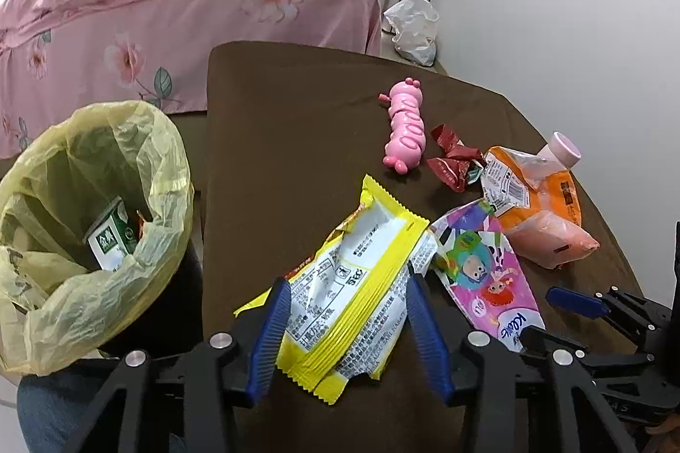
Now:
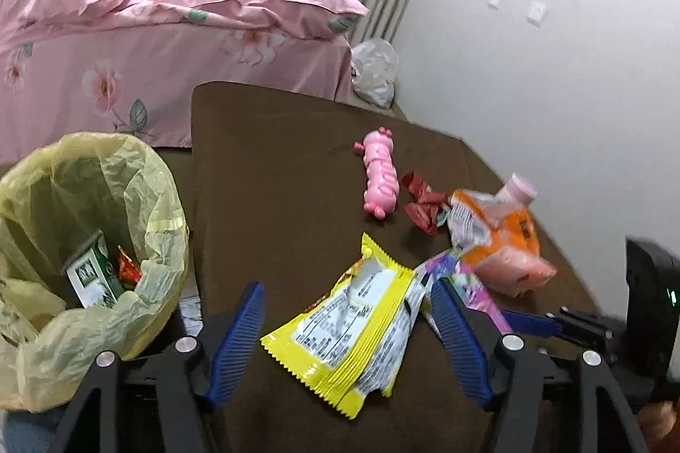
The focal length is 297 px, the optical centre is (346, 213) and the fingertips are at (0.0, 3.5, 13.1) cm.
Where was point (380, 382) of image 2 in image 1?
[366, 365]
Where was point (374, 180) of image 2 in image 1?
[397, 132]
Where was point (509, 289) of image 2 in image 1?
[545, 259]
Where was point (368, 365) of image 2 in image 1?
[352, 346]
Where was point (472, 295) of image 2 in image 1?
[499, 259]
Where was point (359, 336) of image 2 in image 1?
[344, 312]
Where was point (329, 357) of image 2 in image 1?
[303, 338]
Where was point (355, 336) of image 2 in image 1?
[338, 312]
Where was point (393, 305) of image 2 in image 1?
[392, 270]
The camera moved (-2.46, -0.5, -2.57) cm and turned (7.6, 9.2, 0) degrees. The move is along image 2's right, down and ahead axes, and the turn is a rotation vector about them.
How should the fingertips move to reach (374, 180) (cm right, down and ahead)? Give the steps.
Same point in image 1: (397, 132)
Lens distortion: too large to triangulate
Estimated depth: about 29.5 cm
Right of the camera = (x - centre x) * depth / focal length = (374 - 346) * 29.5 / 297 = 2.8 cm
Down from the camera = (y - centre y) * depth / focal length = (180 - 213) * 29.5 / 297 = -3.3 cm
Offset = (right, down, depth) - fingertips = (2.8, -3.3, 29.5) - (0.0, 3.5, 13.1) = (2.8, -6.8, 16.4) cm
Would the fingertips close on that exact spot? no
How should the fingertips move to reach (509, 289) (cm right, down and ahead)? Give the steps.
Same point in image 1: (545, 259)
Lens distortion: too large to triangulate
Estimated depth: about 26.0 cm
Right of the camera: about 16.5 cm
Down from the camera: about 7.7 cm
Offset = (right, down, depth) - fingertips = (16.5, 7.7, 26.0) - (0.0, 3.5, 13.1) = (16.5, 4.2, 12.9) cm
Would the fingertips close on that exact spot? no
